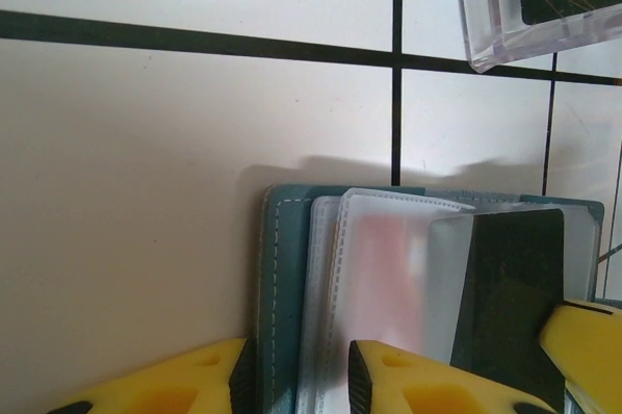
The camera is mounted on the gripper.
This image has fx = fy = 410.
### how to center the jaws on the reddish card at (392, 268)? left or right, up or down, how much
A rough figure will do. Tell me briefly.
Move the gripper 2 cm to the right and 1 cm up.

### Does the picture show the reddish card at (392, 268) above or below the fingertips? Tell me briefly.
In the picture, the reddish card at (392, 268) is above the fingertips.

